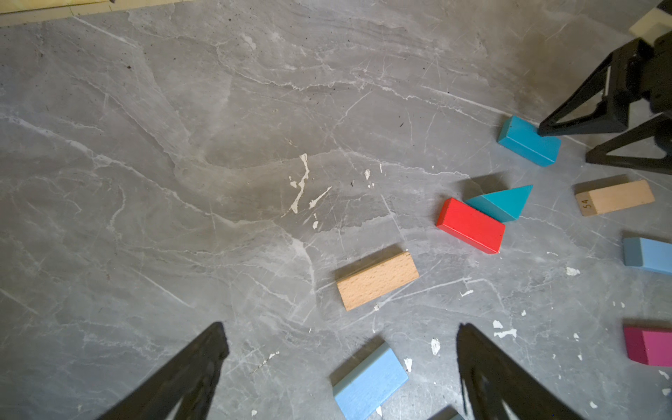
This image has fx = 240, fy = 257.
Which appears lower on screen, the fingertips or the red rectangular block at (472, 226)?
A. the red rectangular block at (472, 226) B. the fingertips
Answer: B. the fingertips
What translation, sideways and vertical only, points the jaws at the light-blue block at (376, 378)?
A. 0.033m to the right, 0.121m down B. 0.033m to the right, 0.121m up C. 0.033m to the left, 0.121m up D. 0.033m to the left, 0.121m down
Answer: A. 0.033m to the right, 0.121m down
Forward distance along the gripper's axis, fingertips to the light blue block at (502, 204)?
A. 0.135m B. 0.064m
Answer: A. 0.135m
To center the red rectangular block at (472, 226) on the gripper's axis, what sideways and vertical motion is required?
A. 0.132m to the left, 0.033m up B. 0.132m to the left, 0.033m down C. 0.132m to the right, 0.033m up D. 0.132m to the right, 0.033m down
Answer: D. 0.132m to the right, 0.033m down
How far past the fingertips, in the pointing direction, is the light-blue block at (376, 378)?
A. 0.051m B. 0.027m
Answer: A. 0.051m
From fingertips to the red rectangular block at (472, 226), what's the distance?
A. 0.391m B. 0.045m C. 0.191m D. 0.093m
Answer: C. 0.191m
